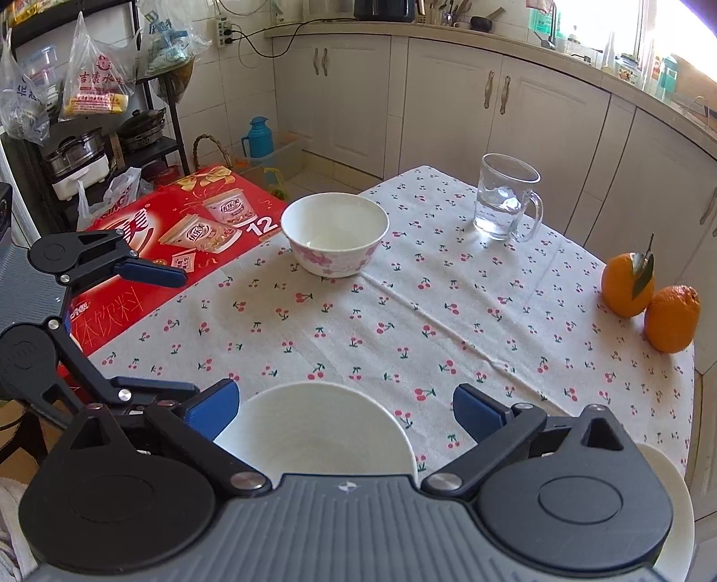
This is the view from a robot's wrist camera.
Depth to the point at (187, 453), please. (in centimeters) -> approx. 6 cm
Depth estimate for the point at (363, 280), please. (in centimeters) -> approx. 35 cm
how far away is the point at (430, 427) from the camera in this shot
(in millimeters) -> approx. 244 mm
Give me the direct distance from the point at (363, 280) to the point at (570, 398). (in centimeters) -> approx. 24 cm
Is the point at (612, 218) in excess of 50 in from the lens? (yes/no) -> no
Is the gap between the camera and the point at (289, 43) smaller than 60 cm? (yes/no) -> no
